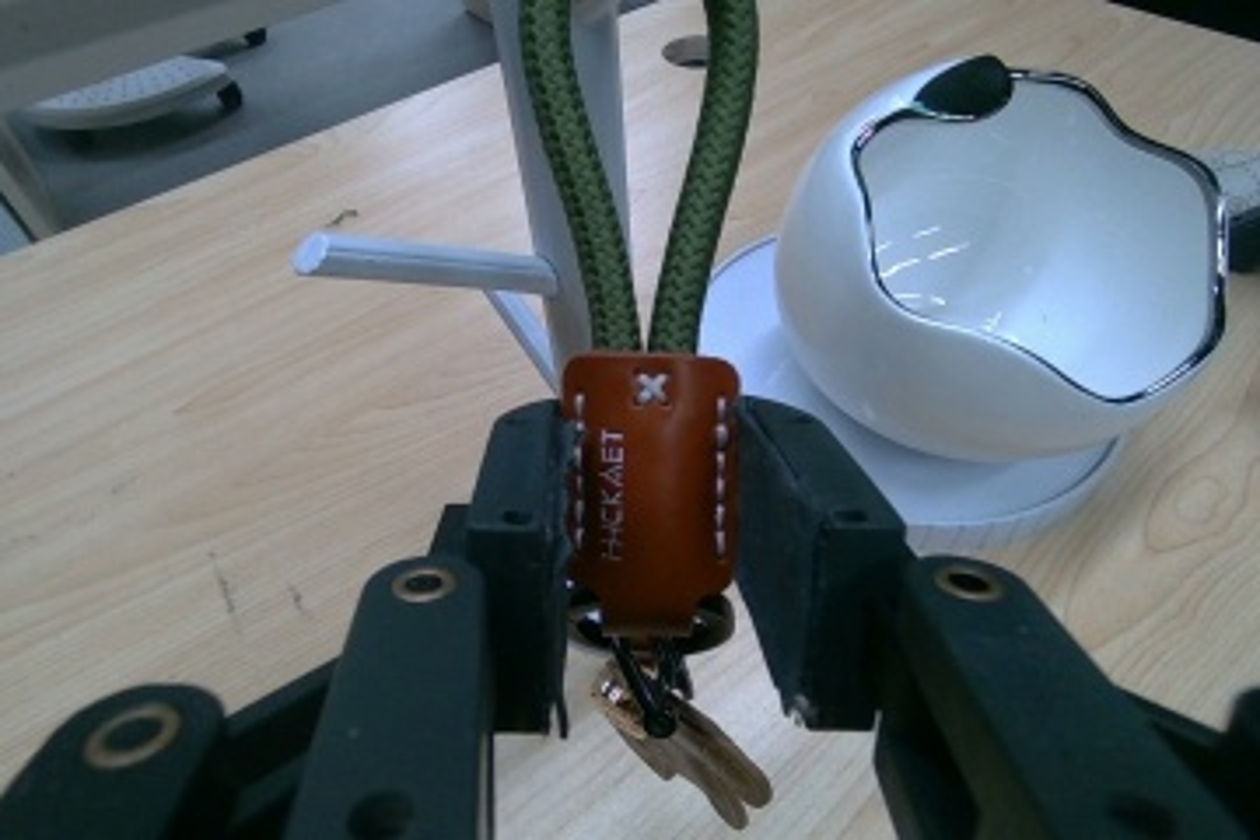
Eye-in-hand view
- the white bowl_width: 4.8 in
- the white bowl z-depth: 11.4 in
